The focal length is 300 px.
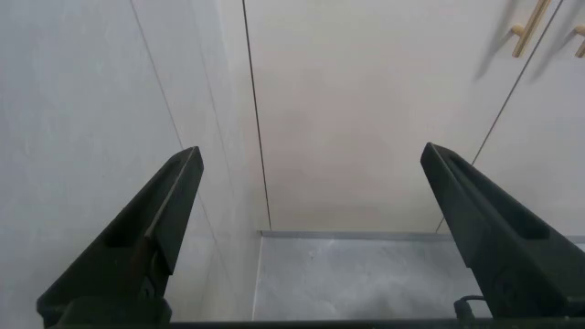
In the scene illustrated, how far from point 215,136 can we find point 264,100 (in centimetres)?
12.6

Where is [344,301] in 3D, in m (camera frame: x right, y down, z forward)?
(0.120, 0.302, 0.681)

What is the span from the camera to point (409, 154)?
1.714 feet

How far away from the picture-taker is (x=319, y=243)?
2.579 ft

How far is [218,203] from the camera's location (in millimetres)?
366

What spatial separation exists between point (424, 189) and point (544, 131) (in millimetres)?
216

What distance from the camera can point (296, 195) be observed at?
1.974 ft

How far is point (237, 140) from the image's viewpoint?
1.536 feet

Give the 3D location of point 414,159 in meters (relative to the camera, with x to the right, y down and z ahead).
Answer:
(0.218, -0.017, 0.531)

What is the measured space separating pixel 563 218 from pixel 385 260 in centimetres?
42.3

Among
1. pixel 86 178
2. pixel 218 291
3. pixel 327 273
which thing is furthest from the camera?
pixel 327 273

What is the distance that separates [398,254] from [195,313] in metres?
0.597

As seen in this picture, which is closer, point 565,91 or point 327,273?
point 565,91

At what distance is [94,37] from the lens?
0.472ft

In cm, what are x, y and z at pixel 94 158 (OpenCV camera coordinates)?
(-9.9, -0.5, 14.9)

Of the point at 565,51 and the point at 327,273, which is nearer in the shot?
the point at 565,51

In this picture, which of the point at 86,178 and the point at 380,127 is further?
the point at 380,127

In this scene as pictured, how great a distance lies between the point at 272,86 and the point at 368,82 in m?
0.136

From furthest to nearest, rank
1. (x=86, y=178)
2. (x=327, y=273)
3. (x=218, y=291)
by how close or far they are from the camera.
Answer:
1. (x=327, y=273)
2. (x=218, y=291)
3. (x=86, y=178)

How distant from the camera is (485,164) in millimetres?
559

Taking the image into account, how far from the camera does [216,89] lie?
1.151 feet

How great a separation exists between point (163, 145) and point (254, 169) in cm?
33.8

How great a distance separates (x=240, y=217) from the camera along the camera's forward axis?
0.508m
